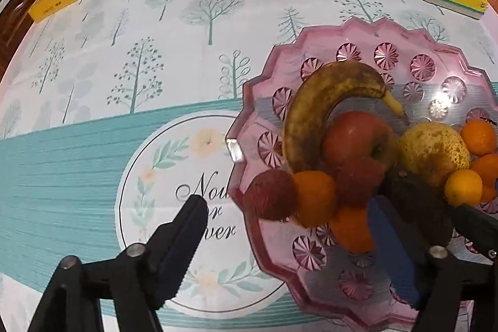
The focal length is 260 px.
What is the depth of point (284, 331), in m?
0.173
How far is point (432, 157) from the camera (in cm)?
18.0
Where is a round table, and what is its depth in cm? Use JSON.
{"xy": [127, 66], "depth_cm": 29.3}
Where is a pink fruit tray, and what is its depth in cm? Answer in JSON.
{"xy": [373, 33], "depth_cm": 23.5}
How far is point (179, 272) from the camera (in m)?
0.078
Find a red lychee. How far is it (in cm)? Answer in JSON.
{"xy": [269, 195], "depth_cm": 14.2}
